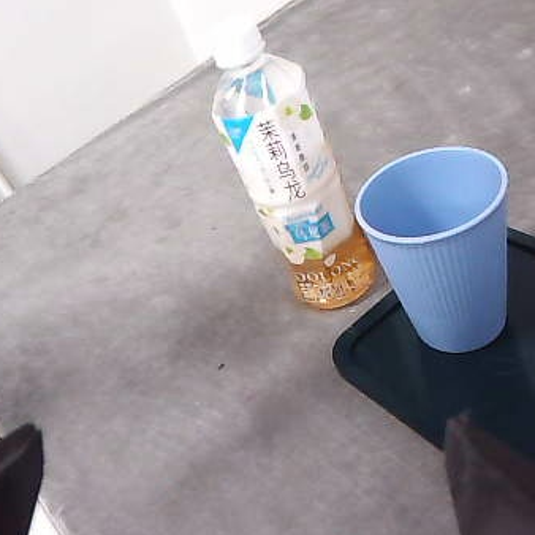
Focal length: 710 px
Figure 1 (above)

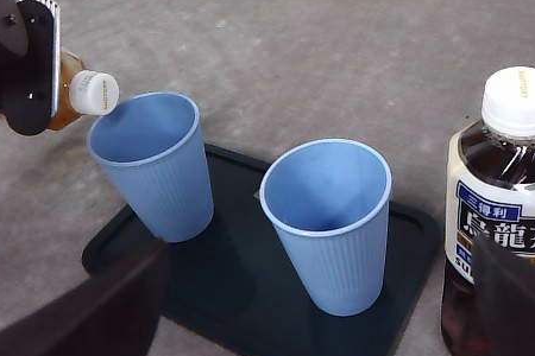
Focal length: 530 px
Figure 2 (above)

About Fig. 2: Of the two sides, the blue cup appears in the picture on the left.
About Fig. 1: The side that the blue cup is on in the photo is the right.
